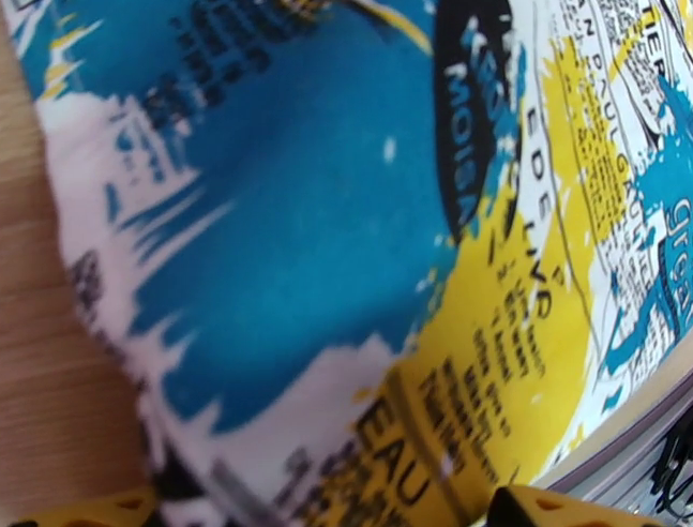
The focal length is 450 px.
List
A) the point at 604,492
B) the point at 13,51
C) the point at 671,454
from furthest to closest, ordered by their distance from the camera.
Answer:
the point at 671,454 > the point at 604,492 > the point at 13,51

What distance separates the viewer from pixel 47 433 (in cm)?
7.2

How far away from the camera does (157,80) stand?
66 mm

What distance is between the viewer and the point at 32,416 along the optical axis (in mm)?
70

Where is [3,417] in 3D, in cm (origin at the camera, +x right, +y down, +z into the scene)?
(-7.0, 3.0, 6.7)

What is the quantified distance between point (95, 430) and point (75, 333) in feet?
0.071

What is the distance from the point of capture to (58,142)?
63mm

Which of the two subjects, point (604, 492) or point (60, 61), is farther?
point (604, 492)

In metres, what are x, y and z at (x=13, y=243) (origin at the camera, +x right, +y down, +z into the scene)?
(-0.060, -0.005, 0.064)

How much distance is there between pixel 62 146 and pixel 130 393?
5.0cm

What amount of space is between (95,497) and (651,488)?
403 millimetres

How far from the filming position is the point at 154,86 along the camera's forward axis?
6.6 centimetres

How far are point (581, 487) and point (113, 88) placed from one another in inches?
10.23

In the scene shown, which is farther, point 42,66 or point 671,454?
point 671,454

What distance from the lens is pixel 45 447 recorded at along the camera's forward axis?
0.072m

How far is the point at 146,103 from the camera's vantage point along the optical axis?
0.216 feet

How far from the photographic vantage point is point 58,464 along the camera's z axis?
0.074 m

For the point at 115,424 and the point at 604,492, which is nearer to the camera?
the point at 115,424

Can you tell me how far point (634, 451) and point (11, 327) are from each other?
12.42 inches

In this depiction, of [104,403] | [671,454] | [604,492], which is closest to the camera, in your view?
[104,403]

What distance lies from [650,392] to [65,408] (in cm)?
27.8

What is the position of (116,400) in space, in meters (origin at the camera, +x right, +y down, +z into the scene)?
(-0.046, 0.027, 0.079)

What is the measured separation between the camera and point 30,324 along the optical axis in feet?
0.222
